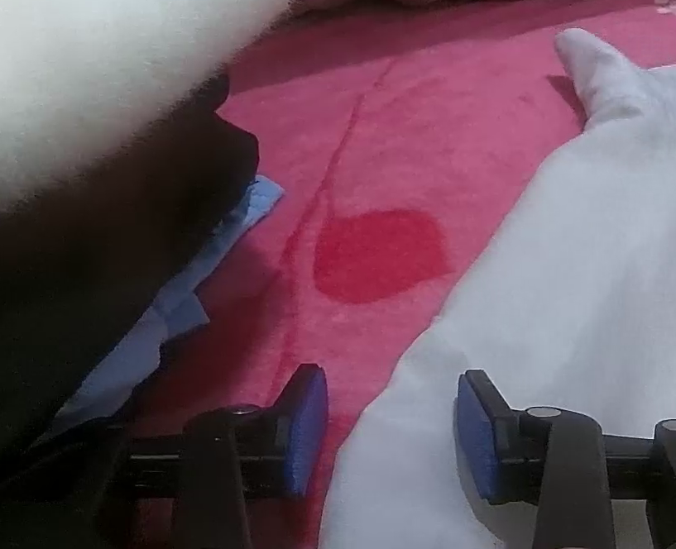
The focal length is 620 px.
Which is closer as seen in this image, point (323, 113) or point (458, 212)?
point (458, 212)

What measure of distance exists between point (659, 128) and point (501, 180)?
0.072m

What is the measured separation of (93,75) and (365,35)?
11.23 inches

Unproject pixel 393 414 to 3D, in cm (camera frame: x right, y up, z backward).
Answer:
(1.3, -3.4, -14.9)

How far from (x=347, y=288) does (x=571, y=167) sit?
94mm

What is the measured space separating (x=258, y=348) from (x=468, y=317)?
65mm

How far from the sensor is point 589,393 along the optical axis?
148 millimetres

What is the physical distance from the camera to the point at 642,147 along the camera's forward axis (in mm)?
220

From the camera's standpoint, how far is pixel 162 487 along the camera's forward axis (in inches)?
3.93

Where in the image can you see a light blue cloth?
[184,293]

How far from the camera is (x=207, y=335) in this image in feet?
0.642

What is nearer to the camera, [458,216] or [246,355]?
[246,355]

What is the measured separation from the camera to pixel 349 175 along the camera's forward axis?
250mm

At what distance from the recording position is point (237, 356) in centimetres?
18.7

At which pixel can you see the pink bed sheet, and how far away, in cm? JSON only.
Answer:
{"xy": [390, 127], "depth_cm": 27.4}

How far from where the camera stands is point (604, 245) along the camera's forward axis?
0.612ft

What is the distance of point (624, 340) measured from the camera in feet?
0.515

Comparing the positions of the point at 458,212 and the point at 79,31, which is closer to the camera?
the point at 79,31

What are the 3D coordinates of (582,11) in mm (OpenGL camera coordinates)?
(160, 174, -361)
